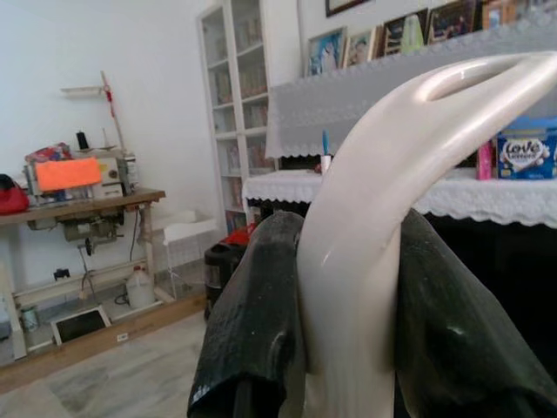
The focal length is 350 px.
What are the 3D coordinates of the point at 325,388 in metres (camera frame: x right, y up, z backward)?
(0.009, -0.040, -0.073)

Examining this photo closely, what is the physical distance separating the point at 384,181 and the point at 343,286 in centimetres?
2.0

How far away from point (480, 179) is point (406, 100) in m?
1.246

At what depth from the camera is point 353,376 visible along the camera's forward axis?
2.74 inches

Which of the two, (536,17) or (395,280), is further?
(536,17)

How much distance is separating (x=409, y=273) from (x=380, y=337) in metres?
0.014

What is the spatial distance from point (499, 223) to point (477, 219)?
0.064 m

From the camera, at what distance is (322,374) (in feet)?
0.235

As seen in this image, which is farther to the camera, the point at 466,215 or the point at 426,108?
the point at 466,215

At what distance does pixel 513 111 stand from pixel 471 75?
0.034ft

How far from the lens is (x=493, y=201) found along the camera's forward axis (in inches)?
43.10

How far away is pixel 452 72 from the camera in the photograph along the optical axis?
0.068 m

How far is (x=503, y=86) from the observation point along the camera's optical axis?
62 millimetres

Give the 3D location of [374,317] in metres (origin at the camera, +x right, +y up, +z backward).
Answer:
(0.017, -0.022, -0.065)

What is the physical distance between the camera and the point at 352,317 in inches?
2.56

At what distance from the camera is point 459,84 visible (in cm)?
6.7

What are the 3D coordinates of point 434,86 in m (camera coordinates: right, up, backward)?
(0.030, 0.022, -0.067)

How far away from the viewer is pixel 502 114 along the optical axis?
62 mm

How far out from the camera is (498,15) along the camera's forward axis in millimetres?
1298

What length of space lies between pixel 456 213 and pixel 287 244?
1235 millimetres

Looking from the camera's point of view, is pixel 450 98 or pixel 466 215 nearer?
pixel 450 98
